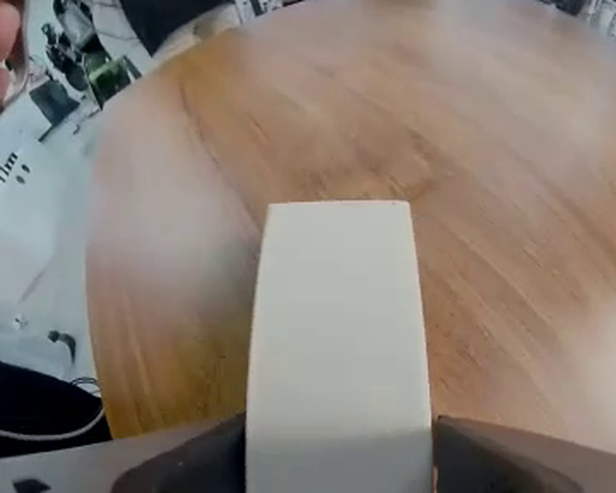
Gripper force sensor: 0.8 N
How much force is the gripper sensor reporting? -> The gripper force sensor reports 0.8 N.
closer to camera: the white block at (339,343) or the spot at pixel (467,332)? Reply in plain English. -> The white block at (339,343) is closer.
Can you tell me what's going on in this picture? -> A pale block-like object stands out at the bottom centre, in front of a rounded wooden surface, with assorted clutter off to the left.
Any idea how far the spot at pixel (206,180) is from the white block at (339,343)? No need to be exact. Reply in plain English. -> Roughly 167 millimeters.
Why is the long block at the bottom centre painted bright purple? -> It's off-white, not purple.
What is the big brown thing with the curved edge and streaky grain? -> A wooden tabletop
